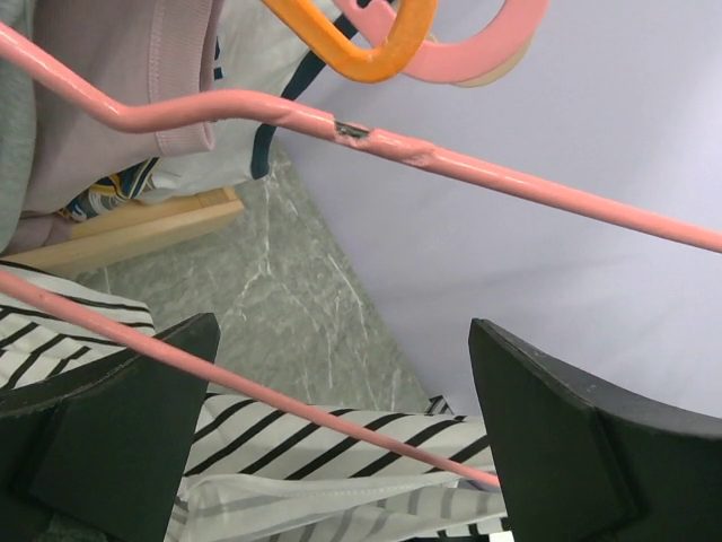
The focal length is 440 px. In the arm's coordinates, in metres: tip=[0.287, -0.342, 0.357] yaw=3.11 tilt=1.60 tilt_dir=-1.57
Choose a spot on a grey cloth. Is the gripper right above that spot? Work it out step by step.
Grey cloth: pixel (16, 79)
Going straight down, the gripper lands at: (29, 506)
Error right in the image ≈ -0.129 m
Error up in the image ≈ 0.103 m
Image right, in the arm's axes = (cos(yaw), sin(yaw)) = (cos(3.11), sin(3.11)) = (-1.000, 0.032)
Image up, in the arm's axes = (-sin(yaw), cos(yaw)) = (-0.032, -1.000)
Move = error right × image right + error up × image up = -0.129 × (-1.000, 0.032) + 0.103 × (-0.032, -1.000) = (0.126, -0.107) m
Target = tip + move = (0.287, -0.342) + (0.126, -0.107) = (0.413, -0.449) m
Length of the move = √(0.126² + (-0.107)²) = 0.165 m
Lined up (within 0.02 m)? 0.165 ≥ 0.02, so no
